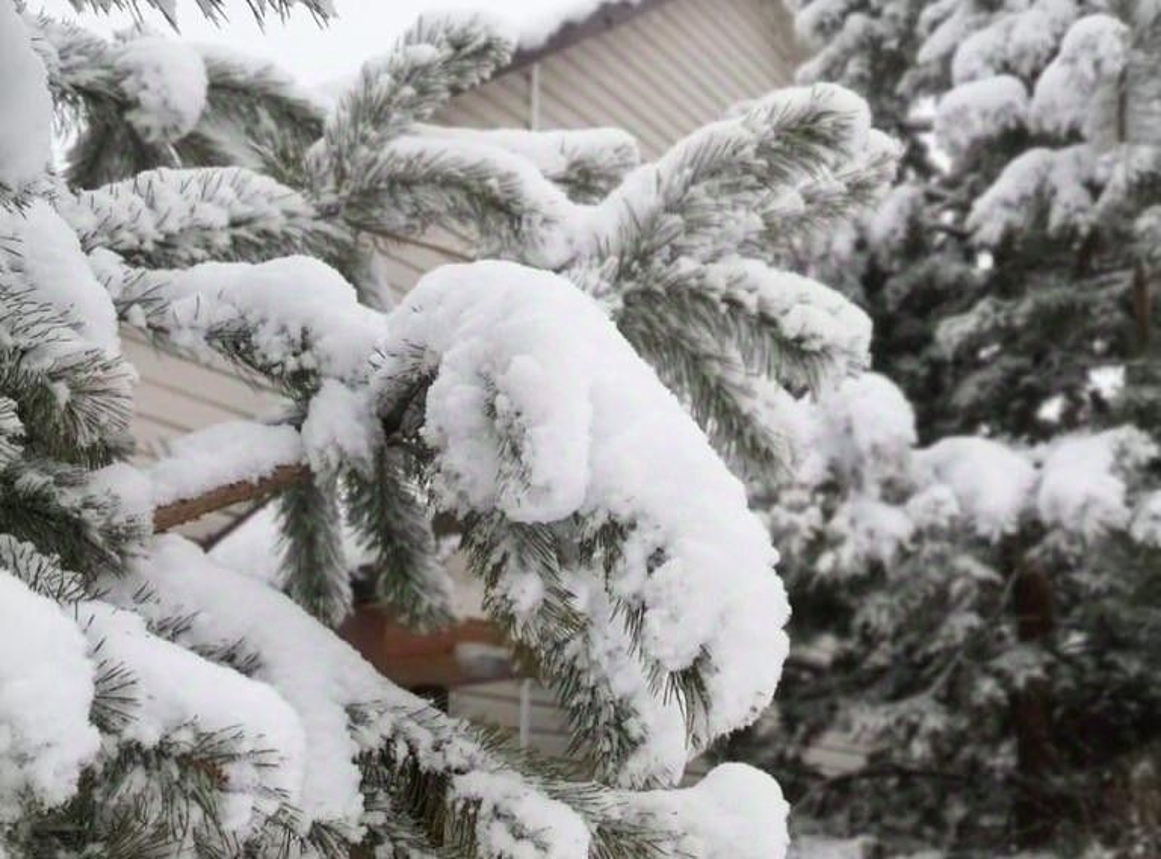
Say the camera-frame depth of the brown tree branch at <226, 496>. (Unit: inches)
The brown tree branch at <226, 496> sits about 39.4in away.
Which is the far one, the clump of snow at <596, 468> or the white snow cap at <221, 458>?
It's the white snow cap.
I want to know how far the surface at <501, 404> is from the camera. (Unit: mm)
Looks like 837mm.
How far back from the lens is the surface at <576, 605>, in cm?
Somewhere near 85.7cm.
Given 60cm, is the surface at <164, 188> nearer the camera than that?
no
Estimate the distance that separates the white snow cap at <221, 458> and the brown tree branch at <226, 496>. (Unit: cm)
The distance is about 2.3cm.
